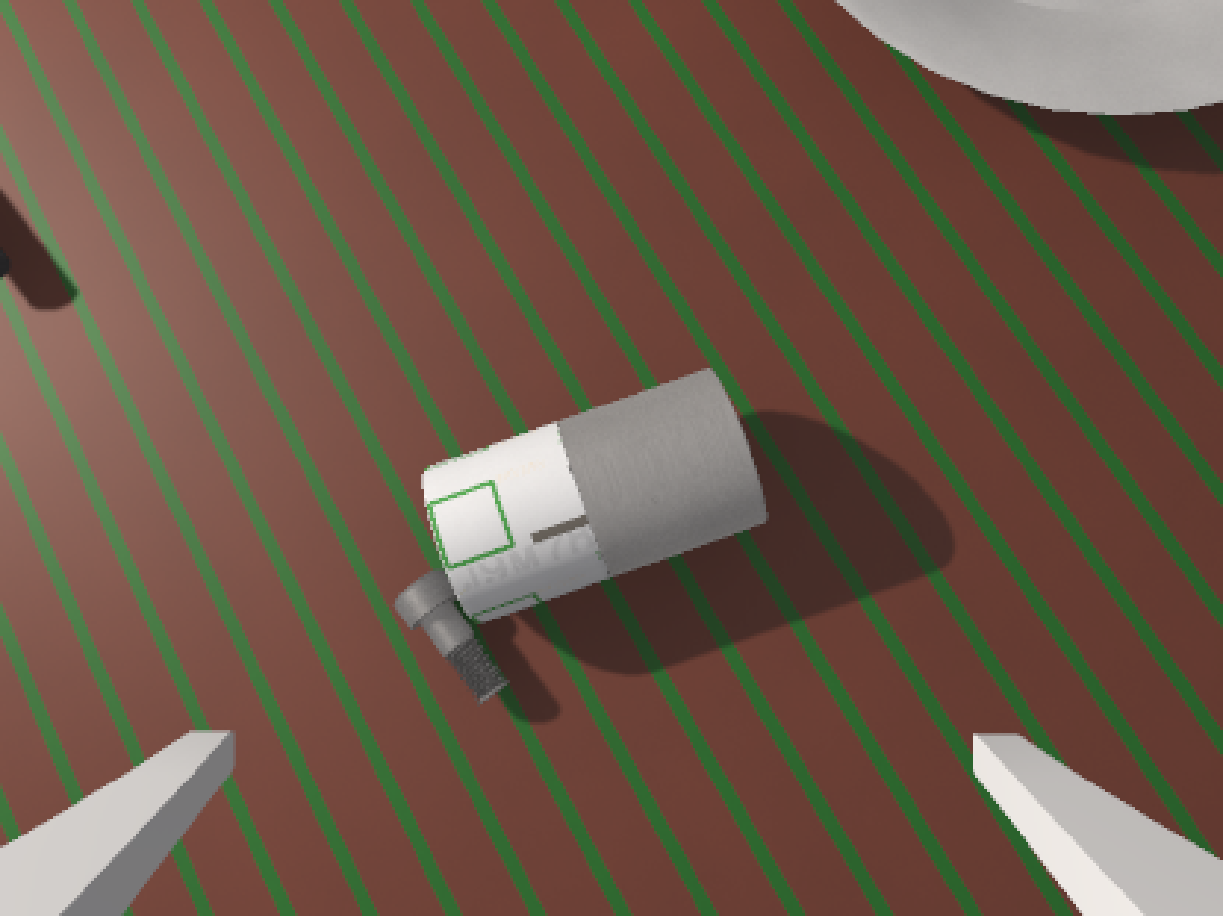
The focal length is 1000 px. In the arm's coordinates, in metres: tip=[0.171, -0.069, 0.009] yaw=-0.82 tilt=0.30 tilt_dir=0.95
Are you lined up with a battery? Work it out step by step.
Battery: at (593, 496)
Going straight down, the gripper lands at: (627, 694)
Offset right in the image ≈ -0.005 m
Offset up in the image ≈ 0.037 m
Image right, in the arm's axes = (cos(yaw), sin(yaw)) = (cos(-0.82), sin(-0.82)) = (0.682, -0.731)
Image up, in the arm's axes = (-sin(yaw), cos(yaw)) = (0.731, 0.682)
Move = offset right × image right + offset up × image up = -0.005 × (0.682, -0.731) + 0.037 × (0.731, 0.682) = (0.024, 0.029) m
Target = tip + move = (0.171, -0.069) + (0.024, 0.029) = (0.195, -0.040) m
Distance to move = √(0.024² + 0.029²) = 0.038 m
Lined up (within 0.02 m)? 0.038 ≥ 0.02, so no
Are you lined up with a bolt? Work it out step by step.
Bolt: at (449, 631)
Going straight down, the gripper lands at: (627, 694)
Offset right in the image ≈ -0.036 m
Offset up in the image ≈ 0.013 m
Image right, in the arm's axes = (cos(yaw), sin(yaw)) = (cos(-0.82), sin(-0.82)) = (0.682, -0.731)
Image up, in the arm's axes = (-sin(yaw), cos(yaw)) = (0.731, 0.682)
Move = offset right × image right + offset up × image up = -0.036 × (0.682, -0.731) + 0.013 × (0.731, 0.682) = (-0.015, 0.035) m
Target = tip + move = (0.171, -0.069) + (-0.015, 0.035) = (0.156, -0.034) m
Distance to move = √((-0.015)² + 0.035²) = 0.038 m
Lined up (within 0.02 m)? 0.038 ≥ 0.02, so no
